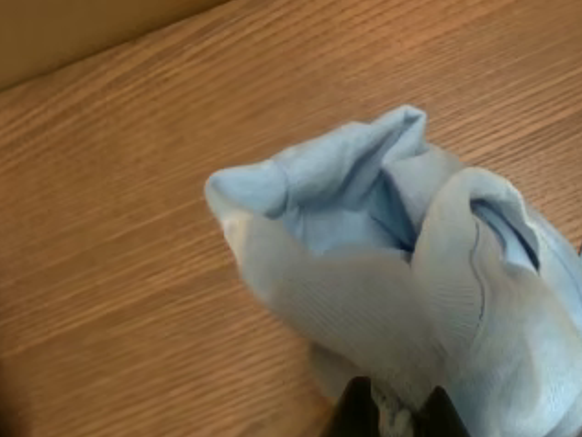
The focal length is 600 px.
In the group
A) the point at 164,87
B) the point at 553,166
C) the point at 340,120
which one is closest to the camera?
the point at 553,166

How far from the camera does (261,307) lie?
365 mm

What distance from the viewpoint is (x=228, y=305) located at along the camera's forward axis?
37.0cm

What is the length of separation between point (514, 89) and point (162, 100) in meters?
0.225

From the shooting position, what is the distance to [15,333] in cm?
39.6

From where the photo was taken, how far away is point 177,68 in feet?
1.322

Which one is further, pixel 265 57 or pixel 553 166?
pixel 265 57

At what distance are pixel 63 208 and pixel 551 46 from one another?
0.323m

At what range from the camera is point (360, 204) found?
0.160 m

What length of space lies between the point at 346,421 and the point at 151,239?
32.2cm

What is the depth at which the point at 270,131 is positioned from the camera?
382 mm

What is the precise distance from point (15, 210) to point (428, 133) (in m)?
0.263

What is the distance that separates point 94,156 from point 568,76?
0.995ft

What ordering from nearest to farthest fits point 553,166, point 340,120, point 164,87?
point 553,166
point 340,120
point 164,87

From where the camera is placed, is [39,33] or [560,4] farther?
[39,33]

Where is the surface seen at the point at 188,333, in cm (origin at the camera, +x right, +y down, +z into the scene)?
(-5.9, 6.8, 37.3)

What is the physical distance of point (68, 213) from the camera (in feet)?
1.319

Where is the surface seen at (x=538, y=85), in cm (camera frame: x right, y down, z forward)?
(15.3, -8.3, 34.9)

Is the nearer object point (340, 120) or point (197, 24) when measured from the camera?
point (340, 120)

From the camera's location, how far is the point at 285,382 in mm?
355

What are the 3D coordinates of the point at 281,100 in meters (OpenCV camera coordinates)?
(-0.005, -0.075, 0.384)

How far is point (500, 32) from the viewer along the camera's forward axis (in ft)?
1.179
